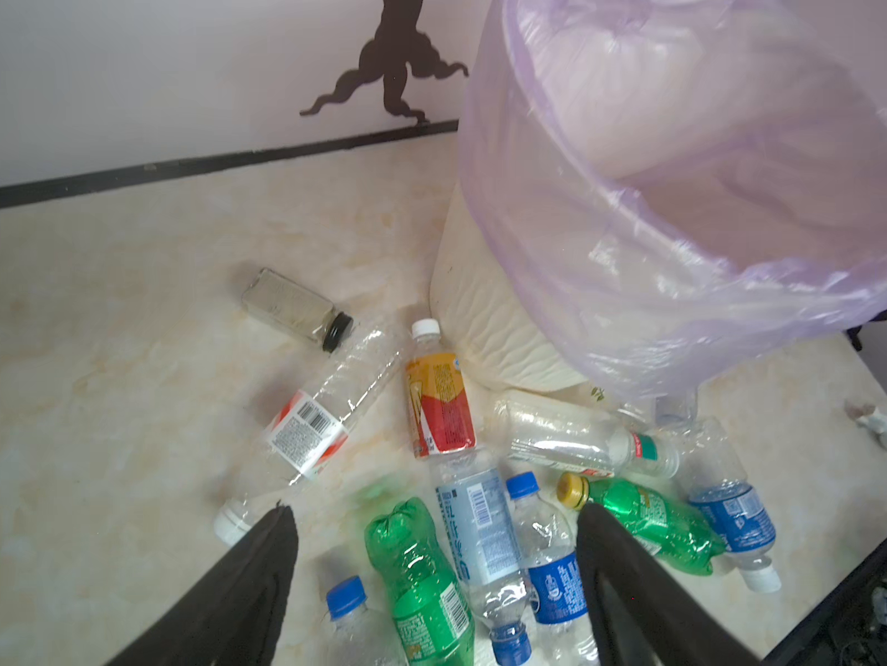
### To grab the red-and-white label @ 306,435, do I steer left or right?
Left.

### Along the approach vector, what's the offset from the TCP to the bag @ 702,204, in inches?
11.5 inches.

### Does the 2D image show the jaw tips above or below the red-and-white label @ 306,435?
Below.

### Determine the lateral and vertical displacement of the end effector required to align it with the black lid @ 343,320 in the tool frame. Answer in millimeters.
91 millimeters to the left, 86 millimeters down.

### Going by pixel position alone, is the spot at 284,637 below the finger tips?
Yes.

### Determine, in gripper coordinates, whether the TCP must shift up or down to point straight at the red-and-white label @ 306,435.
Down.

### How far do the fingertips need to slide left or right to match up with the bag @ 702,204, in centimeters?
25.1 centimeters to the right.

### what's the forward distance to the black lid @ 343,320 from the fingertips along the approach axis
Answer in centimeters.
28.2 centimeters.

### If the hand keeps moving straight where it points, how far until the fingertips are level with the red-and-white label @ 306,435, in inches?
7.0 inches.

